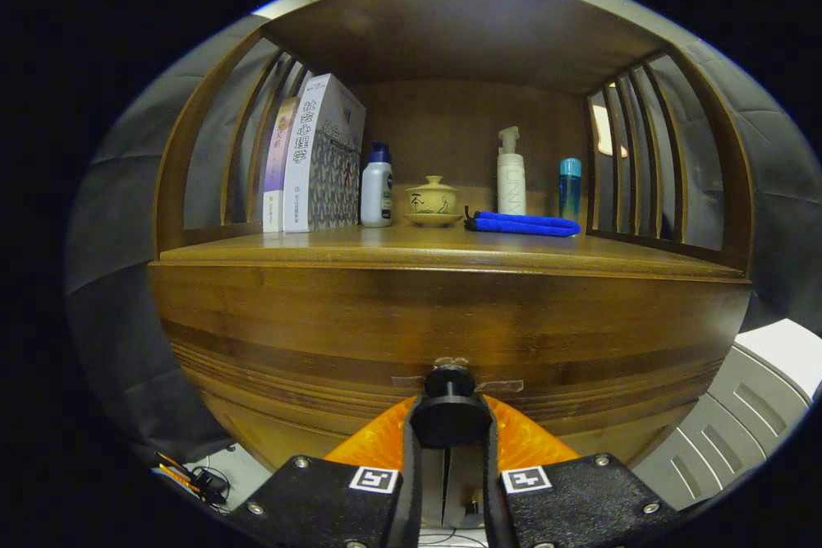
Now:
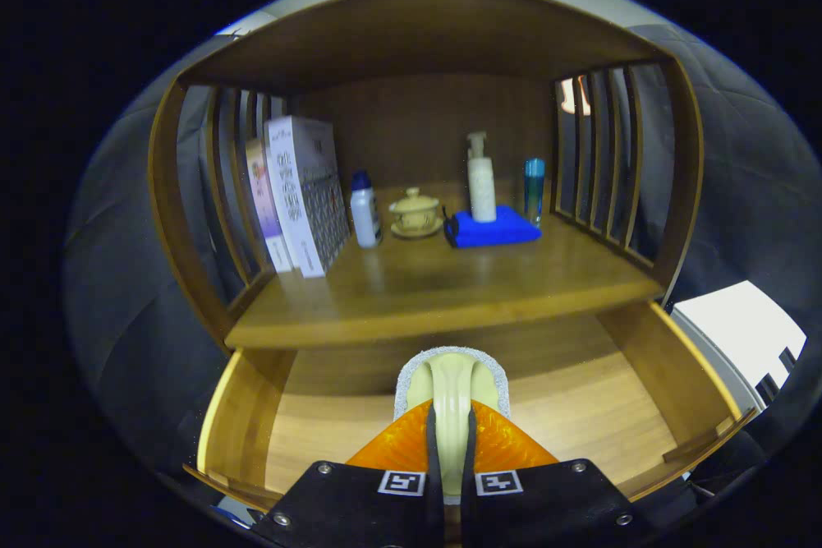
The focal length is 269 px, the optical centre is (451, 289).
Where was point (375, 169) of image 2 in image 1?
[399, 160]
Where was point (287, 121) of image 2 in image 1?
[326, 76]
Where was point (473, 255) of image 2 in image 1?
[494, 241]
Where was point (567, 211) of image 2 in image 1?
[606, 227]
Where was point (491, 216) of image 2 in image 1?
[520, 212]
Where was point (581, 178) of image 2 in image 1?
[619, 183]
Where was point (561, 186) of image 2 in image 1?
[598, 205]
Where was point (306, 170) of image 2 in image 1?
[327, 124]
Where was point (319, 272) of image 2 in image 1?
[303, 225]
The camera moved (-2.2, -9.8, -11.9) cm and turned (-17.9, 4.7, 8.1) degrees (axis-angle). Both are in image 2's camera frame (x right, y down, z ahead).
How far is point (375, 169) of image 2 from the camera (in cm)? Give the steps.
In image 1: (399, 160)
Lens distortion: too large to triangulate
Depth by eye ≈ 43.0 cm
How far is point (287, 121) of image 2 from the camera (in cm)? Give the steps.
In image 1: (326, 76)
Lens distortion: too large to triangulate
Depth by eye ≈ 19.8 cm
